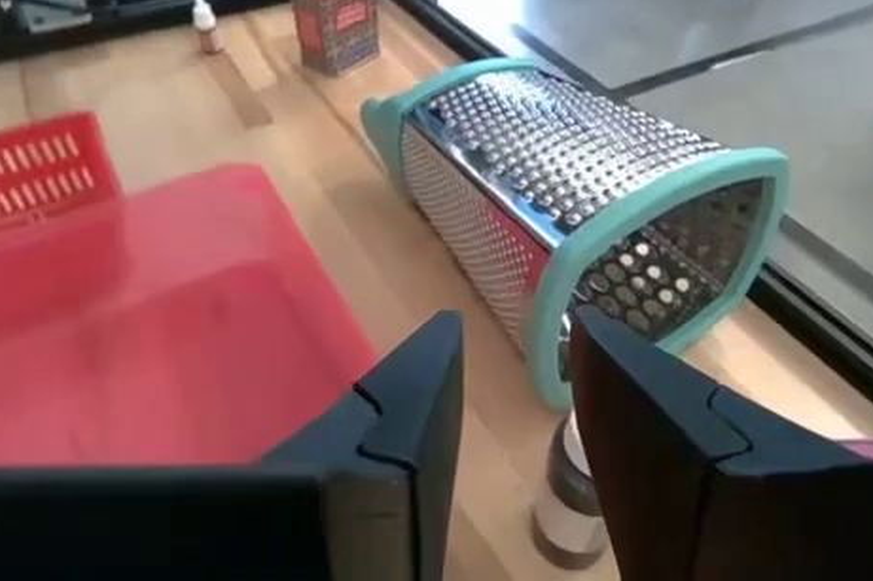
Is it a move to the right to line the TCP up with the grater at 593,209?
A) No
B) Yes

B) Yes

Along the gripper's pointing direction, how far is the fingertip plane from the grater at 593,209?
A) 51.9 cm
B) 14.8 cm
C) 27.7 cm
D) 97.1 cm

B) 14.8 cm

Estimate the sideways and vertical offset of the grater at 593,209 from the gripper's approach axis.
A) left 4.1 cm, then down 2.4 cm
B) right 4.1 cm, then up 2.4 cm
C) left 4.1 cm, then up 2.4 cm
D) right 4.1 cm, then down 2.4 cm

D) right 4.1 cm, then down 2.4 cm

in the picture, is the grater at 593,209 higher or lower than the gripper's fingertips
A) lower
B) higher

B) higher

